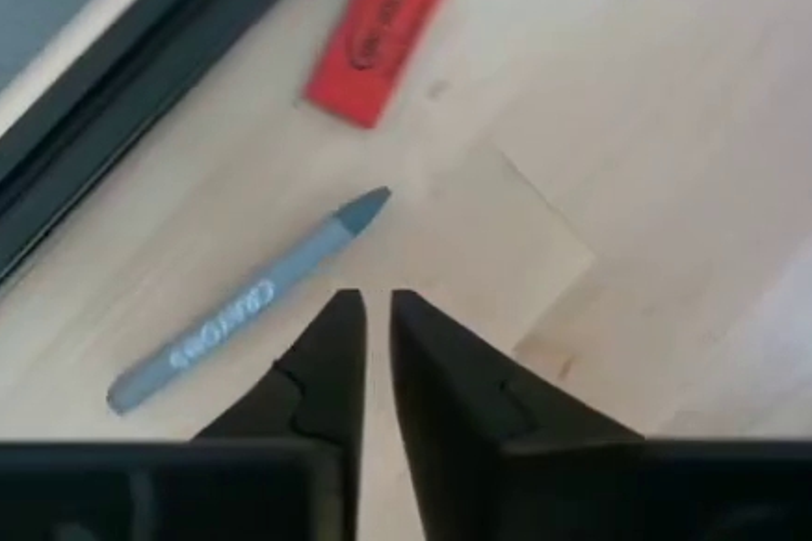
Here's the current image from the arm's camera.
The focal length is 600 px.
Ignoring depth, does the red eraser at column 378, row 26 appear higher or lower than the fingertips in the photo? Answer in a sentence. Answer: The red eraser at column 378, row 26 is higher in the photo.
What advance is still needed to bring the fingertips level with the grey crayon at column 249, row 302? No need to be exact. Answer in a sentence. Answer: Looking down the gripper's axis, the fingertips are behind the grey crayon at column 249, row 302 by 4 cm.
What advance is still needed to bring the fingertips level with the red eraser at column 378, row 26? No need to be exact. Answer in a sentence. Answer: Looking down the gripper's axis, the fingertips are behind the red eraser at column 378, row 26 by 6 cm.
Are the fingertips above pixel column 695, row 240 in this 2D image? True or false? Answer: False.
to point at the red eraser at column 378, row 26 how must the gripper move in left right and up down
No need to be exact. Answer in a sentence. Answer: Aiming the tool tip at the red eraser at column 378, row 26 without moving forward requires 0 cm to the right and 5 cm up.
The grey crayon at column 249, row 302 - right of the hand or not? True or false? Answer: false
